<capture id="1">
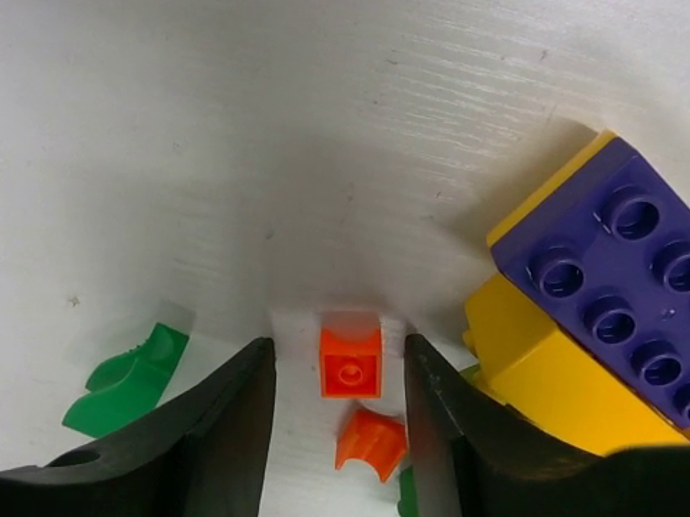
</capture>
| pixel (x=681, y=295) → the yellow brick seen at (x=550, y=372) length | 3 centimetres |
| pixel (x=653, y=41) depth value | 11 centimetres |
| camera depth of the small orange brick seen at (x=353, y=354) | 14 centimetres |
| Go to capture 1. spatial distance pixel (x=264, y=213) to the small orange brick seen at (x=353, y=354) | 4 centimetres |
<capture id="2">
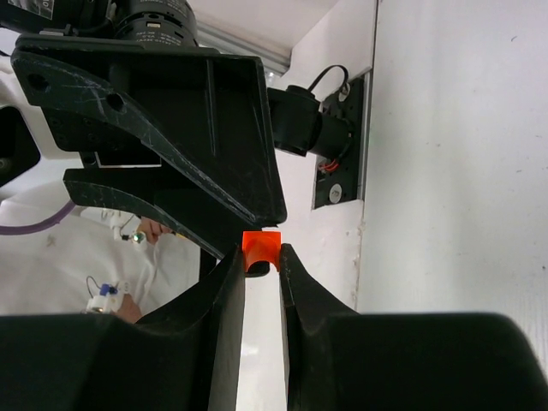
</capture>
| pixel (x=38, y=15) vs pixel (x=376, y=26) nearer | pixel (x=38, y=15) |
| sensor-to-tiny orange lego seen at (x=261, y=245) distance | 14 centimetres |
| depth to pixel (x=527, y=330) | 27 centimetres |
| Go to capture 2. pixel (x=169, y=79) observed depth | 15 centimetres |
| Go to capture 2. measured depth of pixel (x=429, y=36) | 41 centimetres |
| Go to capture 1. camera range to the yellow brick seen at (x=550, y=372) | 11 centimetres |
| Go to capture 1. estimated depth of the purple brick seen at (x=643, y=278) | 10 centimetres |
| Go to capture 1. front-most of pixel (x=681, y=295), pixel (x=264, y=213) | pixel (x=681, y=295) |
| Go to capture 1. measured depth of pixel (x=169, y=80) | 12 centimetres |
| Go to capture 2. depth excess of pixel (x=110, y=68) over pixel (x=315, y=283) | 5 centimetres |
